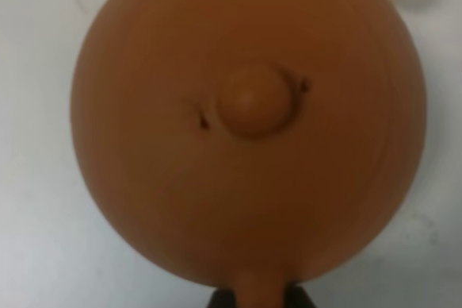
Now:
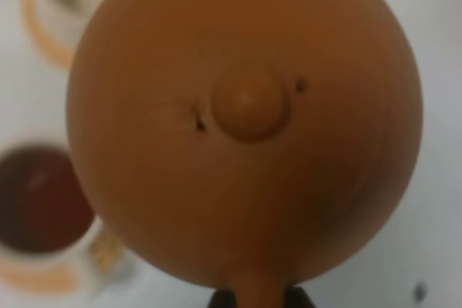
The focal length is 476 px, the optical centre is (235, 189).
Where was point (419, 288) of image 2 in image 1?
out of view
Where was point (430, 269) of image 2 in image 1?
out of view
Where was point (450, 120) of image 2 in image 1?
out of view
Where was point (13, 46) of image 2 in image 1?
out of view
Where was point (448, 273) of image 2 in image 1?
out of view
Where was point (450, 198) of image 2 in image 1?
out of view
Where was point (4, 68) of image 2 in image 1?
out of view
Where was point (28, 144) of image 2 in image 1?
out of view
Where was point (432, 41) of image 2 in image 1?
out of view
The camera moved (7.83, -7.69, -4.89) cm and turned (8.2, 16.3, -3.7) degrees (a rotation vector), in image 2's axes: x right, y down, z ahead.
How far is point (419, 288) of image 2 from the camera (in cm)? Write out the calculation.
Match in image 1: out of view, so can't triangulate
Depth by eye ~ 29.4 cm
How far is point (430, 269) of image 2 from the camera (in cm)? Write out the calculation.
Match in image 1: out of view, so can't triangulate
Depth by eye ~ 29.9 cm
